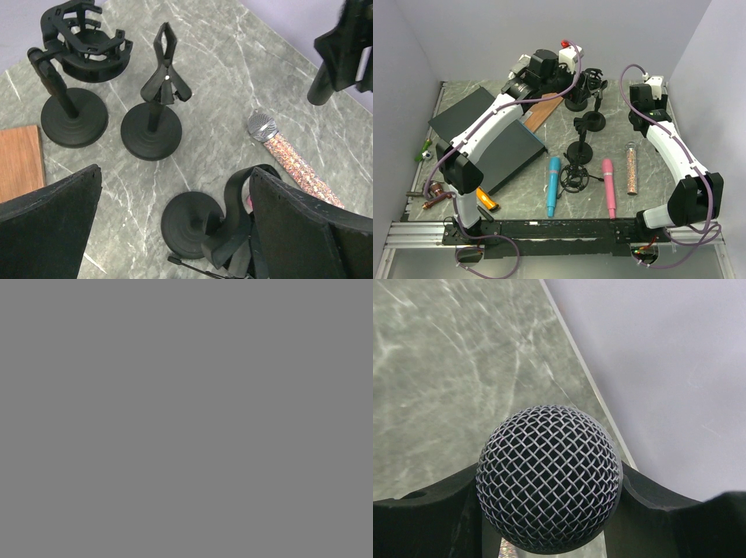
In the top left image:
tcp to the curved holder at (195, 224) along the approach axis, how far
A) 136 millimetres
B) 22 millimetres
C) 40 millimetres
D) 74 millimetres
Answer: D
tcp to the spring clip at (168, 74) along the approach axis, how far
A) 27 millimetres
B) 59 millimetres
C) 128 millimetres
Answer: C
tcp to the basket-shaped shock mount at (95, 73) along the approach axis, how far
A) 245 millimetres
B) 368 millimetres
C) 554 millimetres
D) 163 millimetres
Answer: D
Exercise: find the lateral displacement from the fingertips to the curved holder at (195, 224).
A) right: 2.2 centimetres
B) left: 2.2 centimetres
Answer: A
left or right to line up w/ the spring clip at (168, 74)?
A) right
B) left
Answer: B
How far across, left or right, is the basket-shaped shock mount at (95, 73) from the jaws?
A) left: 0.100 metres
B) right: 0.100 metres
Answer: A
